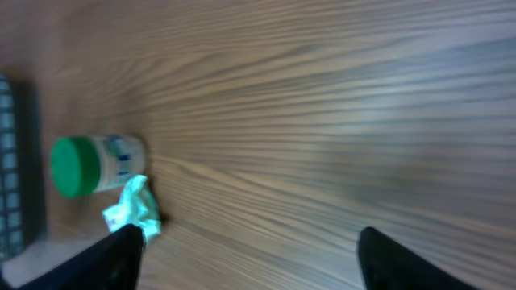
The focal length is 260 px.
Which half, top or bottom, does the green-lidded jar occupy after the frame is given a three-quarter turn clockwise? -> bottom
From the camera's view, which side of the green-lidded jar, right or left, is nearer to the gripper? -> right
